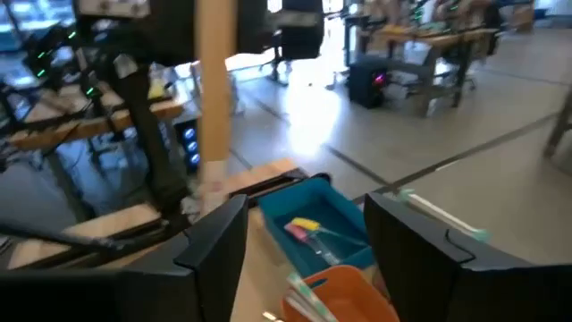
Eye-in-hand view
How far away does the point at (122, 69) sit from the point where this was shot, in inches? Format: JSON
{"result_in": 20.5}
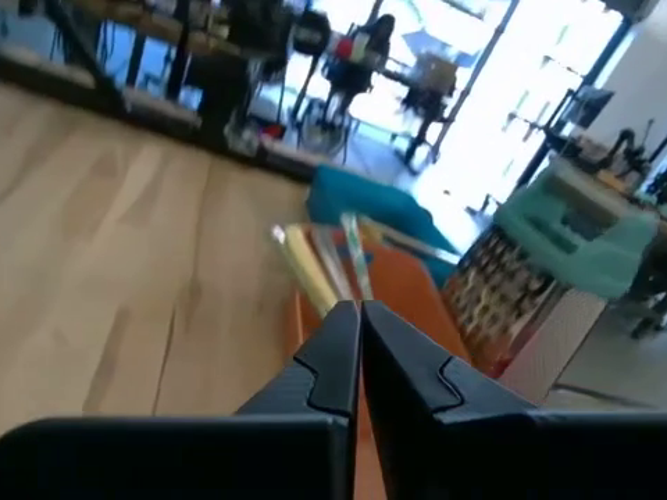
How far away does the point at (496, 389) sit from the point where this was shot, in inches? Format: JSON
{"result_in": 2.6}
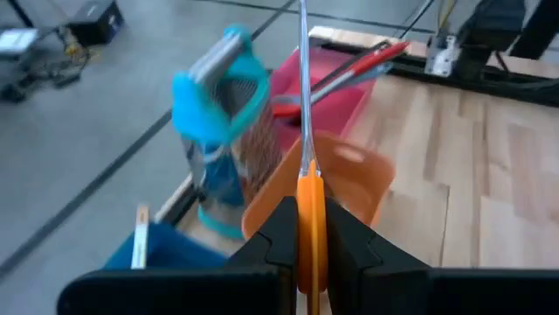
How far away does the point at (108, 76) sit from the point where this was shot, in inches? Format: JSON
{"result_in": 90.4}
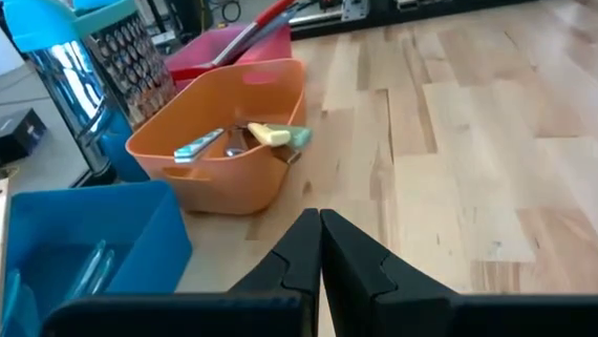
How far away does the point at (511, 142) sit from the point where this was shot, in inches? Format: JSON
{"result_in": 10.5}
